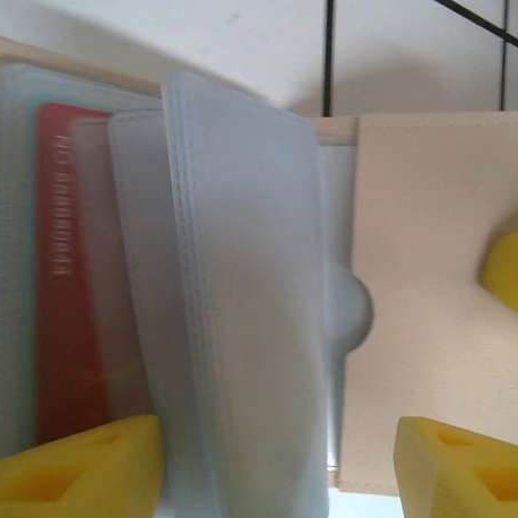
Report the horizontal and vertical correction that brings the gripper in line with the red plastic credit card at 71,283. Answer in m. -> To line the gripper up with the red plastic credit card at 71,283, it should move 0.042 meters to the left and 0.031 meters up.
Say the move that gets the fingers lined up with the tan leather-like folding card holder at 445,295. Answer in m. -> Aligning the claw with the tan leather-like folding card holder at 445,295 in the end effector's frame takes 0.045 meters to the right and 0.014 meters up.
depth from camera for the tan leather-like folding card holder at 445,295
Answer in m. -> In this image, the depth of the tan leather-like folding card holder at 445,295 is roughly 0.120 meters.
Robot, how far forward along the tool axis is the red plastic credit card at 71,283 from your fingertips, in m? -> Depth-wise, along the approach, the red plastic credit card at 71,283 lies in front of the fingers by 0.010 meters.
